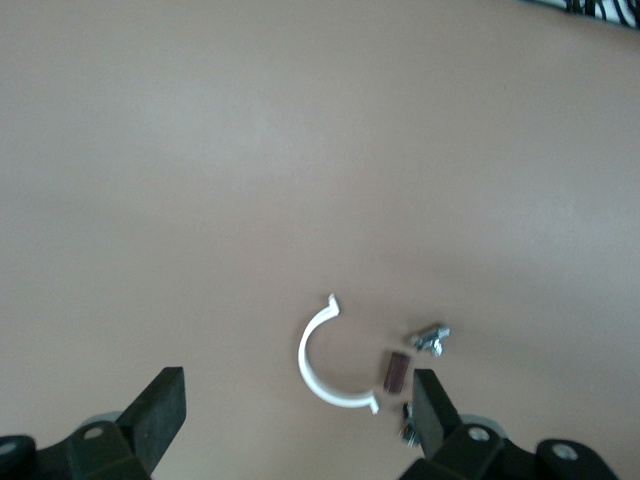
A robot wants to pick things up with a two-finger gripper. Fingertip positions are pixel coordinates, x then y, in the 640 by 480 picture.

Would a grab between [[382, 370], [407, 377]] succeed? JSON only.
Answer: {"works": true}

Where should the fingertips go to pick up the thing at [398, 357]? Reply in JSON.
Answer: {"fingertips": [[381, 366], [409, 375]]}

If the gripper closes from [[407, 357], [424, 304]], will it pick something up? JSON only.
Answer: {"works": false, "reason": "slips"}

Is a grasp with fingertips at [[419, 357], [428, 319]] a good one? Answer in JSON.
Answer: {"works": true}

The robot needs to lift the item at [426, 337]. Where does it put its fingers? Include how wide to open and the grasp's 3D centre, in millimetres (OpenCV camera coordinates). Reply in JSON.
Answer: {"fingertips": [[431, 356], [439, 319]], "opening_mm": 62, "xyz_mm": [176, 147, 605]}

